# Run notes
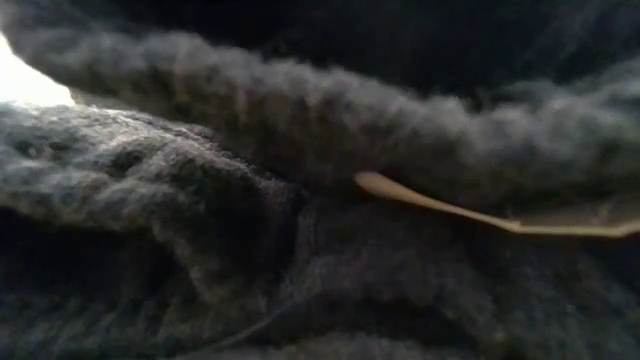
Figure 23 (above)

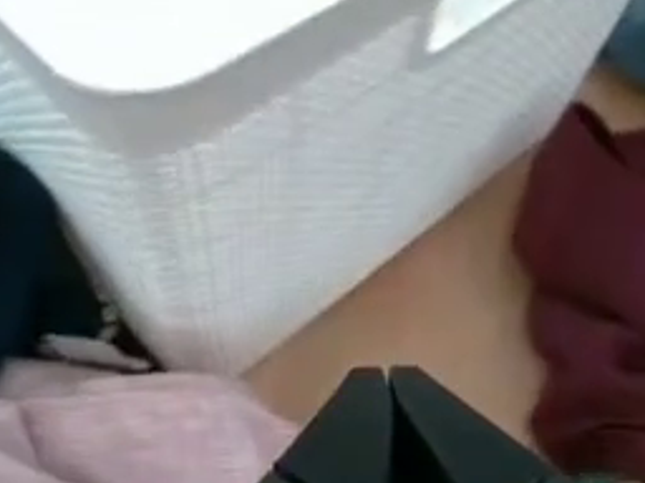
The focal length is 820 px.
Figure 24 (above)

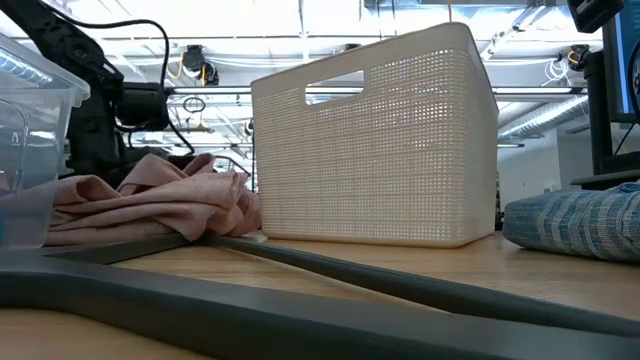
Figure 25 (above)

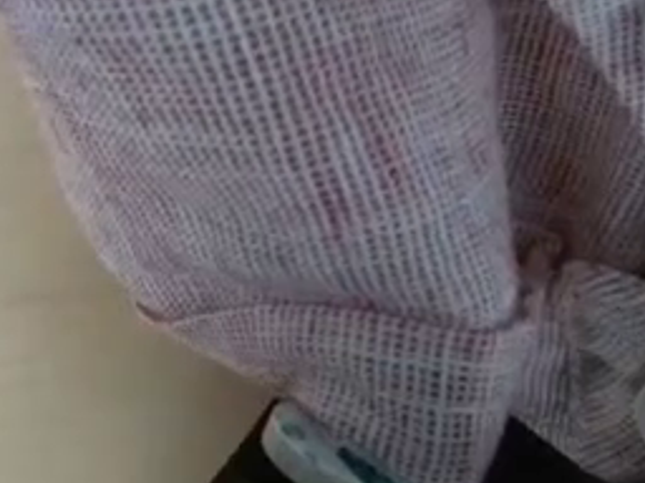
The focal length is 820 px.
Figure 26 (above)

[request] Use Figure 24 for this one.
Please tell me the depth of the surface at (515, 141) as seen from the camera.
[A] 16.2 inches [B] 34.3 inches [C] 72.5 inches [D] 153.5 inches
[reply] [A] 16.2 inches
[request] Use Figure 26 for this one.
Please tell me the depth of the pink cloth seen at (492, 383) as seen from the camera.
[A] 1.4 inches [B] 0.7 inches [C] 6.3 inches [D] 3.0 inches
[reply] [D] 3.0 inches
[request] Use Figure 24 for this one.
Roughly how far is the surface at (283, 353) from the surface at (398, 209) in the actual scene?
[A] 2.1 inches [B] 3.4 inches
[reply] [B] 3.4 inches
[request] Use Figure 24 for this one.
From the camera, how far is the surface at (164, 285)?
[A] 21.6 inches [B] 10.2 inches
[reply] [B] 10.2 inches
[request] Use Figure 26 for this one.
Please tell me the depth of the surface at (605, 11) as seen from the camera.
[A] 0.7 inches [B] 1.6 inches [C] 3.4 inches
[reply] [C] 3.4 inches
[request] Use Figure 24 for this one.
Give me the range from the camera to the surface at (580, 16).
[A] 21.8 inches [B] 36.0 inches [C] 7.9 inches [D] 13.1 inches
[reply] [D] 13.1 inches
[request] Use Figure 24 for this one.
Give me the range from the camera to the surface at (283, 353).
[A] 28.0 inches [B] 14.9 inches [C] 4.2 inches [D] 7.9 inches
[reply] [B] 14.9 inches
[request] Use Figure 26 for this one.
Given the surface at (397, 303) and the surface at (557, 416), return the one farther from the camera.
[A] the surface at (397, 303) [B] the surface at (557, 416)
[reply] [B] the surface at (557, 416)
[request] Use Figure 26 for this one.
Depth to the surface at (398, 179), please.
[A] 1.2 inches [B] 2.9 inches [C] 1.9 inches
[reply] [B] 2.9 inches
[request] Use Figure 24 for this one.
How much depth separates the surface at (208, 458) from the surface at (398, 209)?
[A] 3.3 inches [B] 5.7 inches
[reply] [A] 3.3 inches
